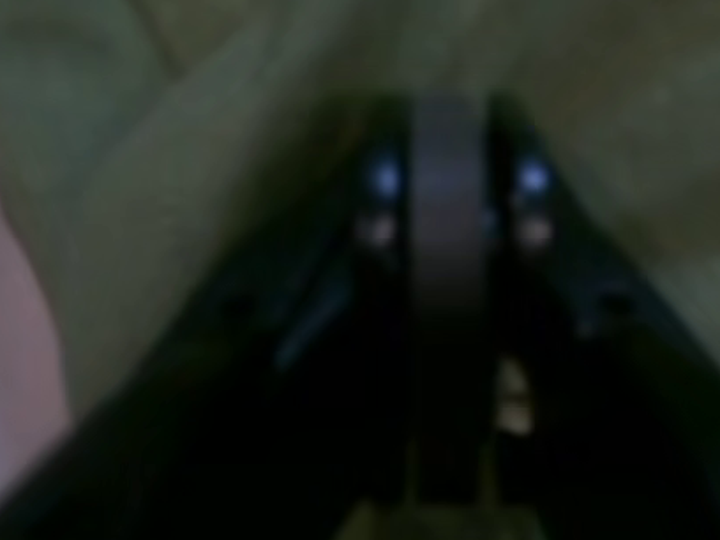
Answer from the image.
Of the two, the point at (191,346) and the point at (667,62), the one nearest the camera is the point at (191,346).
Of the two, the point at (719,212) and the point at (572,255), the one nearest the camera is the point at (572,255).
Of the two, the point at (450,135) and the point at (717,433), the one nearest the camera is the point at (717,433).
